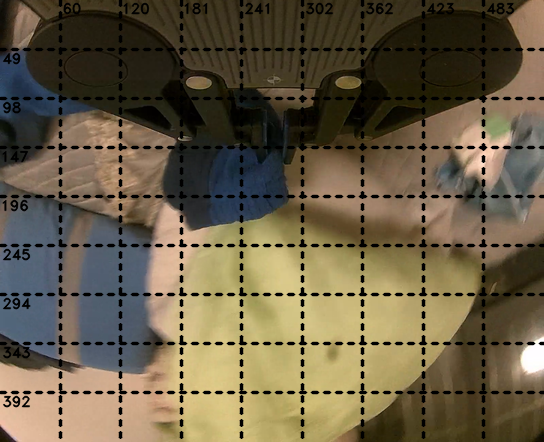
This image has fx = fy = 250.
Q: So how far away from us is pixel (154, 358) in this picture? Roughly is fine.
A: 41 cm
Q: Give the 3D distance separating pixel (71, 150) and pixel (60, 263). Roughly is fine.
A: 21 cm
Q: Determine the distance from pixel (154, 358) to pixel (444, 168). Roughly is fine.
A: 69 cm
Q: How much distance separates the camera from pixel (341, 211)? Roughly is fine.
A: 27 cm
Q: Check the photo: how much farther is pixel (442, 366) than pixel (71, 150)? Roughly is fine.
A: 39 cm
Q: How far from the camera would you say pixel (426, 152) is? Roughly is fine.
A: 38 cm
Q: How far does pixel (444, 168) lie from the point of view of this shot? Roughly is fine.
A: 40 cm
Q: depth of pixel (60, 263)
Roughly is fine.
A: 34 cm
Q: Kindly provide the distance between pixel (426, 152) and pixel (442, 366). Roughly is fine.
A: 92 cm
